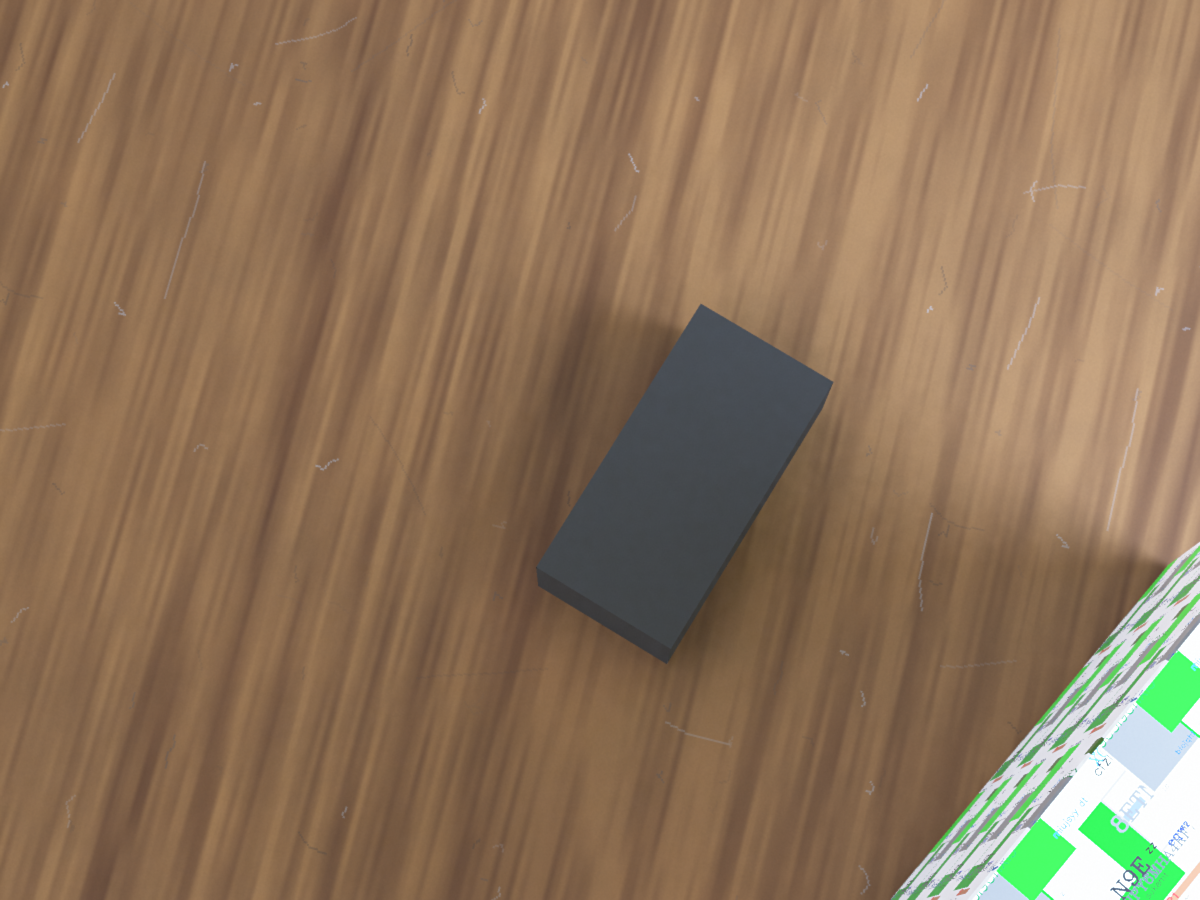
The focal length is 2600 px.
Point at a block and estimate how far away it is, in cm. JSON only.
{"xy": [683, 483], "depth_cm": 81.4}
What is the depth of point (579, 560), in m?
0.809
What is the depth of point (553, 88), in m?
0.881
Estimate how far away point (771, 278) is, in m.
0.868
